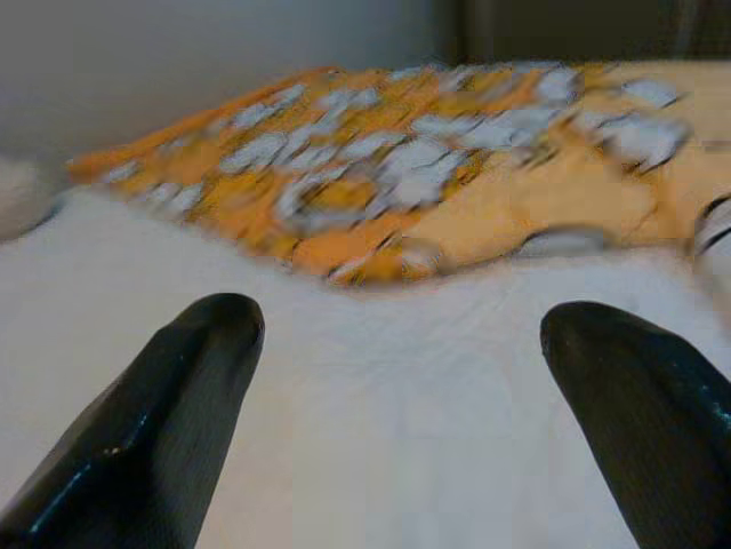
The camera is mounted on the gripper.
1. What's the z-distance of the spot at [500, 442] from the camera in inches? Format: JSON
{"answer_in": 12.8}
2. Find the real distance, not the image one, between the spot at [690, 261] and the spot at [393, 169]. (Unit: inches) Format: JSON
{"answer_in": 15.9}
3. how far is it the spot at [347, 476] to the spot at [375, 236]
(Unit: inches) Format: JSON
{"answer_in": 11.3}
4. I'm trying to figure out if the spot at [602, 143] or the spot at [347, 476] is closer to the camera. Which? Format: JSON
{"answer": "spot at [347, 476]"}
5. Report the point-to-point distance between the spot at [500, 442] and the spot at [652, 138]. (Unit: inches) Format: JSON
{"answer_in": 14.7}
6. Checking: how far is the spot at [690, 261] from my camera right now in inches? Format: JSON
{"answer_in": 16.2}
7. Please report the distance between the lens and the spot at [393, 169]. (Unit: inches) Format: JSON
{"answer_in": 27.2}
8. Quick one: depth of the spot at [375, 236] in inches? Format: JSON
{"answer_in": 21.4}
